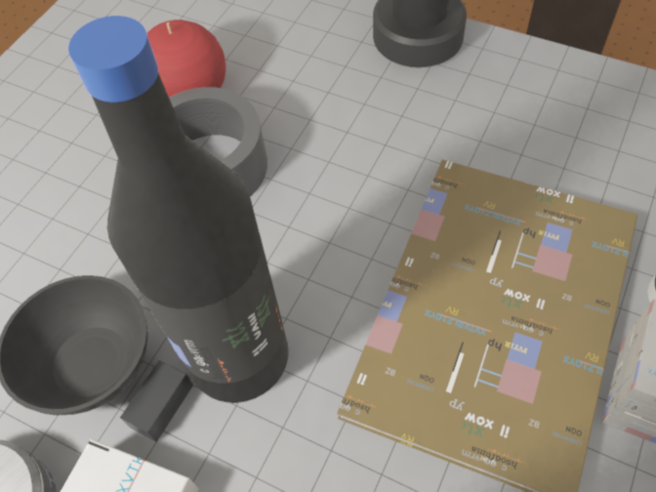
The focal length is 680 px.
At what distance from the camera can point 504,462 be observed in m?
0.45

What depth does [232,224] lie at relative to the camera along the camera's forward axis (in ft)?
1.13

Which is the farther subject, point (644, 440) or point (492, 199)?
point (492, 199)

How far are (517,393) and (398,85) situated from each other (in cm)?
32.2

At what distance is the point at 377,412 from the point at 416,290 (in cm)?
10.1

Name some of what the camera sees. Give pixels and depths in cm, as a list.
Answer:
- bowl [72, 346]: 52.5 cm
- bottle [182, 223]: 32.5 cm

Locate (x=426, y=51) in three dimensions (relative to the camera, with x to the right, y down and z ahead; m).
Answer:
(0.093, -0.184, 0.646)

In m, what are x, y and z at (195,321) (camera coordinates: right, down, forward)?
(-0.074, 0.042, 0.384)

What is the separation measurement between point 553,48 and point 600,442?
0.39 m

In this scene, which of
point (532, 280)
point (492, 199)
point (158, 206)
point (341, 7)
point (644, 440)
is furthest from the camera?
point (341, 7)

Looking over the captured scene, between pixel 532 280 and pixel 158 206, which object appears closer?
pixel 158 206

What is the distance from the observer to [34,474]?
44.5 cm

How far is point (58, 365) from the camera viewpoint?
0.52 meters

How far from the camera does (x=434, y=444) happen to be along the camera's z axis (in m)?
0.46

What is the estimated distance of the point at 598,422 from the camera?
1.559 ft

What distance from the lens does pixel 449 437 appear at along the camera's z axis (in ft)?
1.52

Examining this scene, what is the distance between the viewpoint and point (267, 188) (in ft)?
1.97

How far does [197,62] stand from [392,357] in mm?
308
